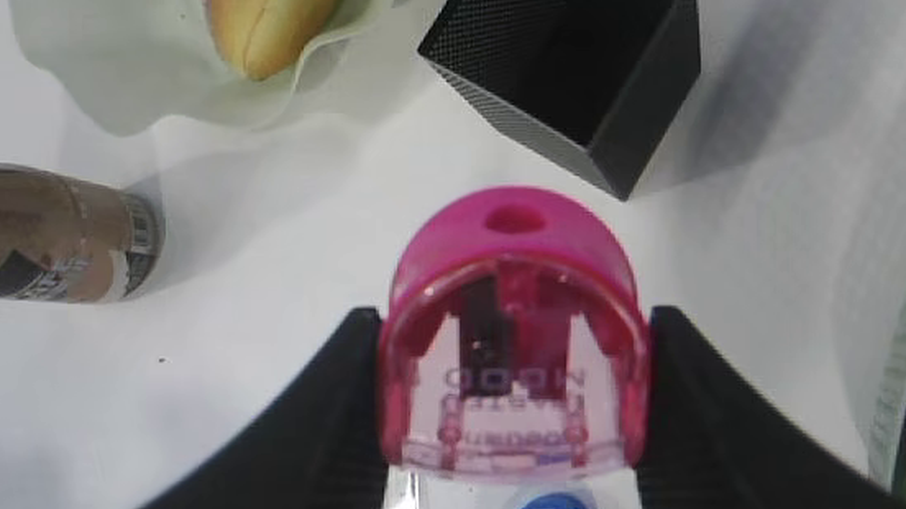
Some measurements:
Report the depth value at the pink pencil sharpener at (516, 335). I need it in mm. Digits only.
102
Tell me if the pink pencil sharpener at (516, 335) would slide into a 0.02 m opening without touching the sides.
Nope
